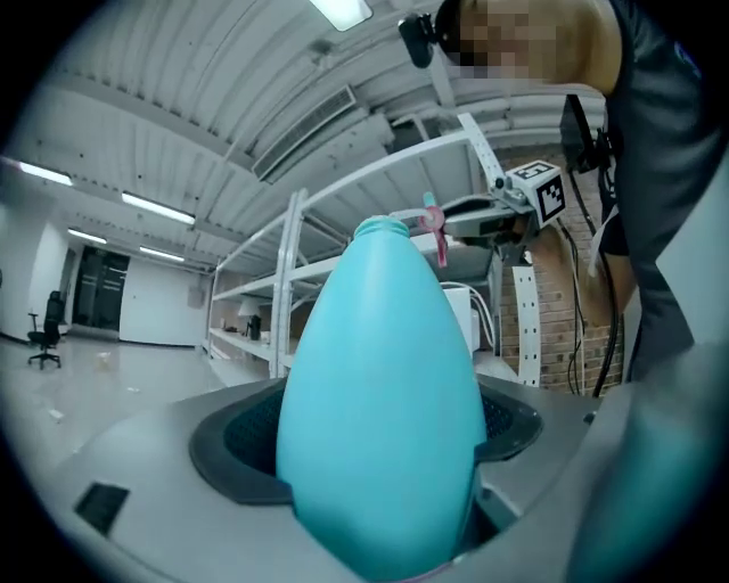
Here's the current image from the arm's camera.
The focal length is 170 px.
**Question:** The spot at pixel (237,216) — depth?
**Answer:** Around 2.462 meters

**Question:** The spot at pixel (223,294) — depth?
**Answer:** Around 1.546 meters

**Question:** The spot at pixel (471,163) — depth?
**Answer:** Around 0.568 meters

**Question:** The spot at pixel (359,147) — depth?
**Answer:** Around 1.157 meters

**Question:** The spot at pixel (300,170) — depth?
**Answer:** Around 1.392 meters

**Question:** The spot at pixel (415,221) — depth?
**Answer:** Around 1.085 meters

